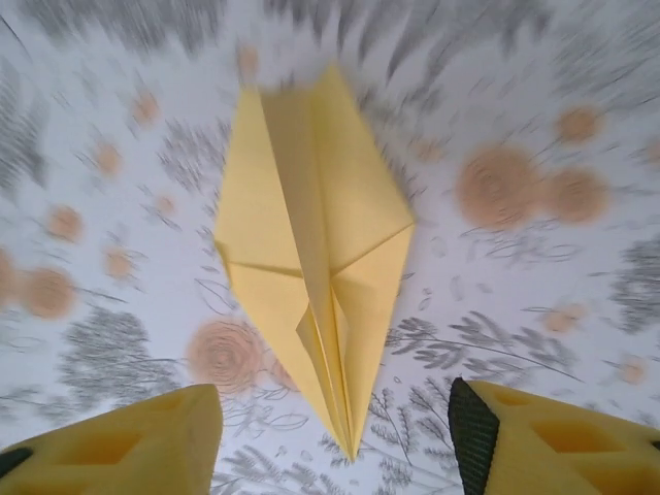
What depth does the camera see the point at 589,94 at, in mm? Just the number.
215
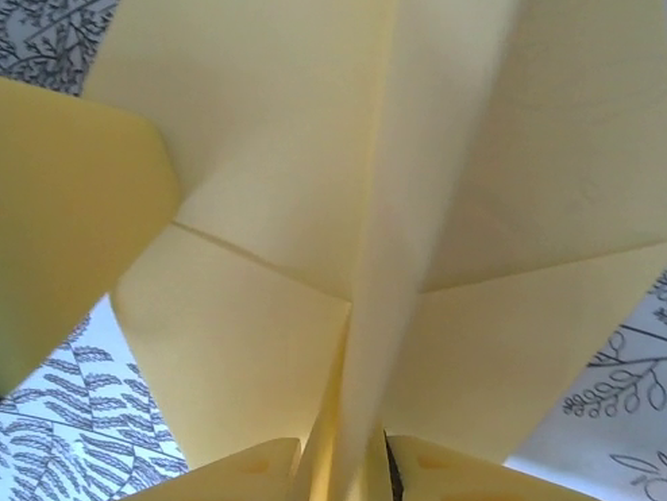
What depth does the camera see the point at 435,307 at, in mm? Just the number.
95
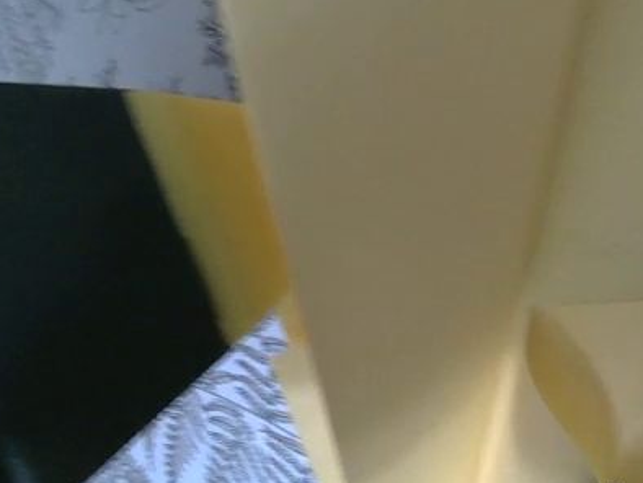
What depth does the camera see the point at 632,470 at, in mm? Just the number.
92
